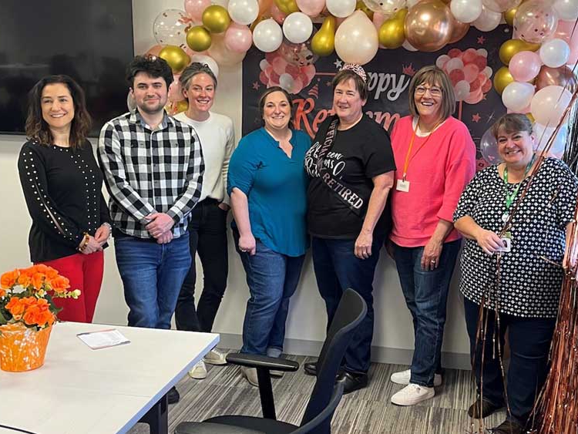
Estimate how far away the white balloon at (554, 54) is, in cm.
274.4
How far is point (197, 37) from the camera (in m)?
3.10
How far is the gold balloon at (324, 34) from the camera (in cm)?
304.9
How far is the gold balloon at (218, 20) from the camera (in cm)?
306.4
